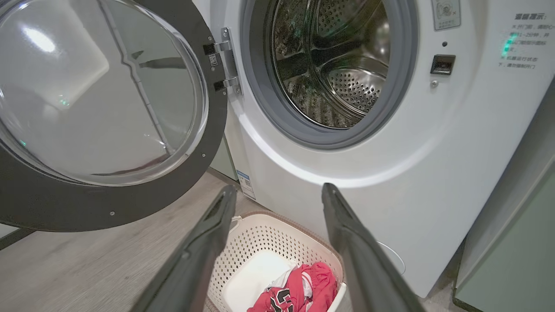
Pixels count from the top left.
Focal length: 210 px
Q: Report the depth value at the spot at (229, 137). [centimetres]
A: 65.2
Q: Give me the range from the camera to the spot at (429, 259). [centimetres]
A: 37.9
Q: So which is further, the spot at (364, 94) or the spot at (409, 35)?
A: spot at (364, 94)
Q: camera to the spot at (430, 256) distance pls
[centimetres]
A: 37.5
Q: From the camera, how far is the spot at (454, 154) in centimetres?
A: 26.8
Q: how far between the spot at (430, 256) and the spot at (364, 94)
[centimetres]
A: 50.4
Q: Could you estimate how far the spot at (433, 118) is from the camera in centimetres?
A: 27.9
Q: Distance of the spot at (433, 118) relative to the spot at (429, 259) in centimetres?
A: 26.9
